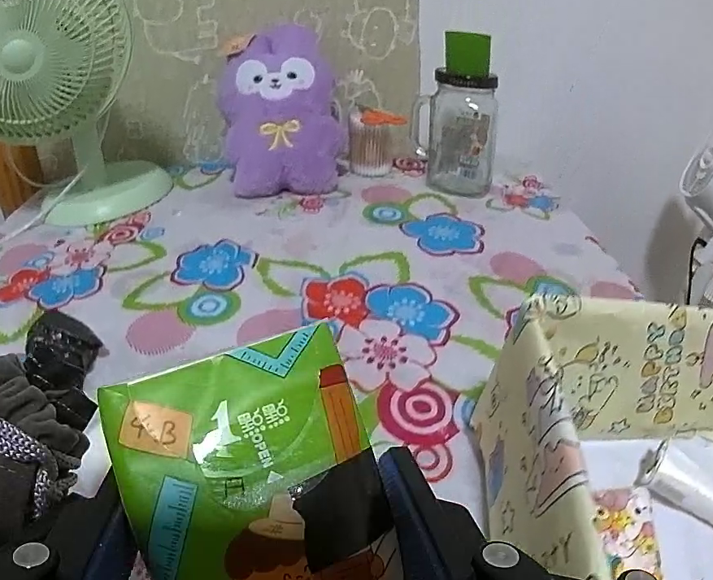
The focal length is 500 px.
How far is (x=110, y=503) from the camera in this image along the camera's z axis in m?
0.082

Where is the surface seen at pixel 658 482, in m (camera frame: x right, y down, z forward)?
(0.167, 0.096, 0.219)

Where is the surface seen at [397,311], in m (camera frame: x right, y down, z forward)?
(0.030, 0.015, 0.372)

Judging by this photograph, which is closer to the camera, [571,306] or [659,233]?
[571,306]

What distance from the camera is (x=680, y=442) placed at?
0.816 ft

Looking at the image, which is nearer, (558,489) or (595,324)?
(558,489)

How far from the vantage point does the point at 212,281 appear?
403 mm

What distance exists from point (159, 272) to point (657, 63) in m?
0.752

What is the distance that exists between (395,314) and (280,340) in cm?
27.0

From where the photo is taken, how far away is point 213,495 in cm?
8.4

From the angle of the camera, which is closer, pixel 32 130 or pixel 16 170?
pixel 32 130

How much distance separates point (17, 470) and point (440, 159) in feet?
1.734

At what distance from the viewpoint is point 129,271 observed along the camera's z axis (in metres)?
0.415

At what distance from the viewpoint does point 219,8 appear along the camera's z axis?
1.823ft

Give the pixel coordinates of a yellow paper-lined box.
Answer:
[697, 422]

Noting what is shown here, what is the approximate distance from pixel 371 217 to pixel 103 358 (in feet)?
0.971

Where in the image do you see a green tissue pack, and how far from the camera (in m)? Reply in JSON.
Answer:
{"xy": [260, 489], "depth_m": 0.087}

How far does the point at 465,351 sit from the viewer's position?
334 mm

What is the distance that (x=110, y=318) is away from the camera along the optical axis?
35.3 centimetres
